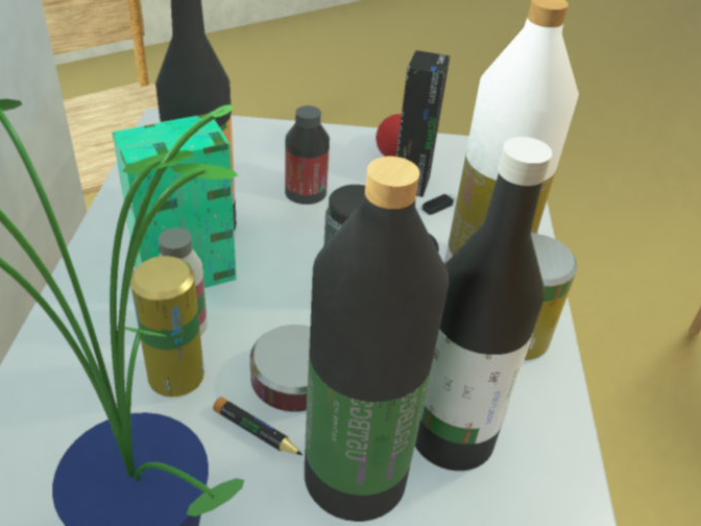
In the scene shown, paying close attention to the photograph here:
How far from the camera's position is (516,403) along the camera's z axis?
69.9cm

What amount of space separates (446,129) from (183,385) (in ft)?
7.605

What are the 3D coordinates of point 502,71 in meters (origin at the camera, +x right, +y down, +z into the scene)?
(0.134, -0.169, 0.655)

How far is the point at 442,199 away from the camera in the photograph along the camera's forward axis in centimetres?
91.9

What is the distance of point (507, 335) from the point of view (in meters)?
0.527

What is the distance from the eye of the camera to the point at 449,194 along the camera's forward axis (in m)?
0.933

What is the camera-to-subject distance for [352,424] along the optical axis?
512mm

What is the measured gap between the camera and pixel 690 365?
1994 millimetres

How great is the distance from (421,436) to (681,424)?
1445 mm

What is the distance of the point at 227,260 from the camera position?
2.543 feet

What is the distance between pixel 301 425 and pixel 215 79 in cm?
34.7

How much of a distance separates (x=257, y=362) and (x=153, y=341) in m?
0.098

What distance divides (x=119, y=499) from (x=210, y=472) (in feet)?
0.445

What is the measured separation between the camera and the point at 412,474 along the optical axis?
24.89 inches

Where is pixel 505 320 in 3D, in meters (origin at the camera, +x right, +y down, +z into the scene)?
(0.107, 0.040, 0.516)

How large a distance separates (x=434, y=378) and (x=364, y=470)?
0.092 m

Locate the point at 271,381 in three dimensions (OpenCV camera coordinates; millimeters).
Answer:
(-70, 106, 652)

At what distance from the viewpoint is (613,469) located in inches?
68.18
